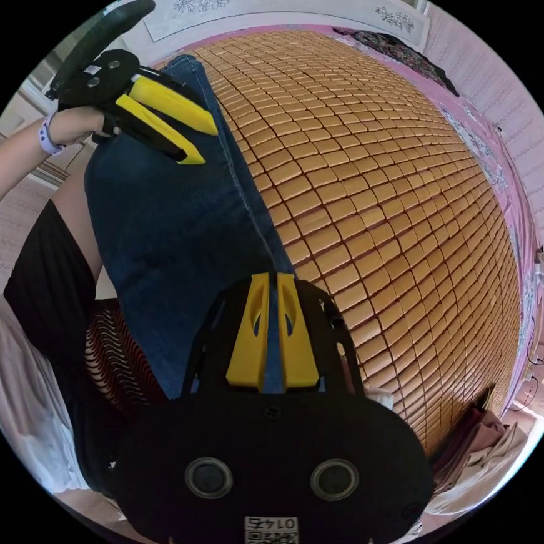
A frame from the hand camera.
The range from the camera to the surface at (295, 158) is 17.8 cm.
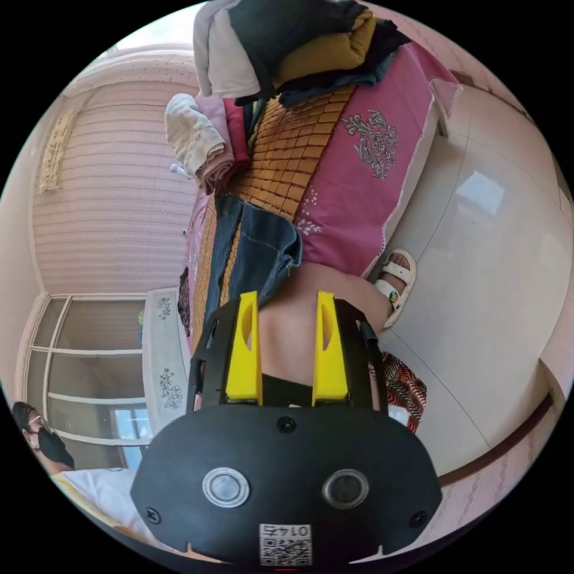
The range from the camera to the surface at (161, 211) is 150.5 cm.
